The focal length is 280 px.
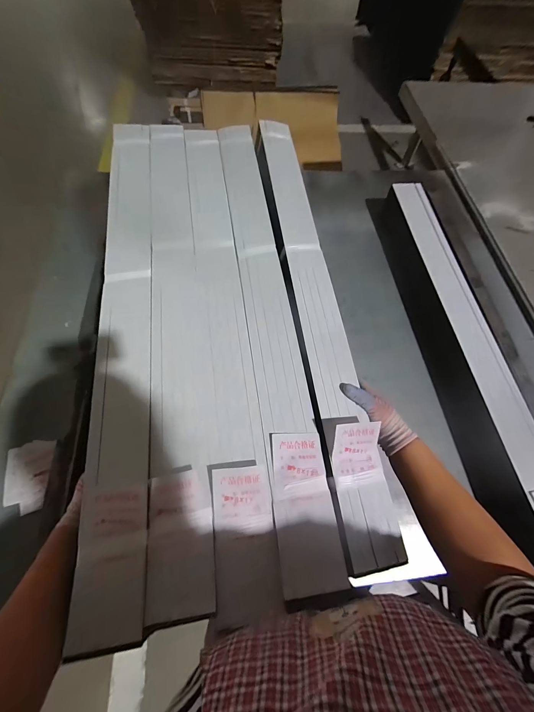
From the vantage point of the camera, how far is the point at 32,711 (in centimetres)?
28.5

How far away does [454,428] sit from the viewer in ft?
2.072

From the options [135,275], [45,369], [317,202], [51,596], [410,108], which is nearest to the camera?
[51,596]

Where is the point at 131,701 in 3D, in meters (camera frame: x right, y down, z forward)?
(-0.489, 1.246, 1.015)

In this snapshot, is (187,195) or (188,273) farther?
(187,195)

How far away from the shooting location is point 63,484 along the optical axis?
0.476 meters

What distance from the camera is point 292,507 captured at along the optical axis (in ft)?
1.309

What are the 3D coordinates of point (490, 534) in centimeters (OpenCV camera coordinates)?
(30.2, 24.0, 37.9)

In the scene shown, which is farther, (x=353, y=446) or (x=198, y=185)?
(x=198, y=185)

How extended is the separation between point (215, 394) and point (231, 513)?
17.6 centimetres

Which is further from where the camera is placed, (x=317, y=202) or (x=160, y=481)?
(x=317, y=202)

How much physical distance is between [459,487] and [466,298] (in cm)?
47.3

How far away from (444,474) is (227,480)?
0.328 meters

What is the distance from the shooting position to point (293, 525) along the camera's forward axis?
15.37 inches

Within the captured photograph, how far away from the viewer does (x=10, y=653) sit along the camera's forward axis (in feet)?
0.980

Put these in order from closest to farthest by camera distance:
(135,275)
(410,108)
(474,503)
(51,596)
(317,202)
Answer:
(51,596) < (474,503) < (135,275) < (317,202) < (410,108)

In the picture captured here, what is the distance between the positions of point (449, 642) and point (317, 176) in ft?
3.651

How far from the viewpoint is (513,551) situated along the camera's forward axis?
364 mm

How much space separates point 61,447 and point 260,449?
0.361 m

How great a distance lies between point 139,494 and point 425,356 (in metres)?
0.682

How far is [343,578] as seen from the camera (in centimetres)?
36.3

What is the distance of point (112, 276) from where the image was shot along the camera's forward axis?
53.6cm

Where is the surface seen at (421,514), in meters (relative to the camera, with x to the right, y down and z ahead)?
(0.240, 0.245, 0.436)
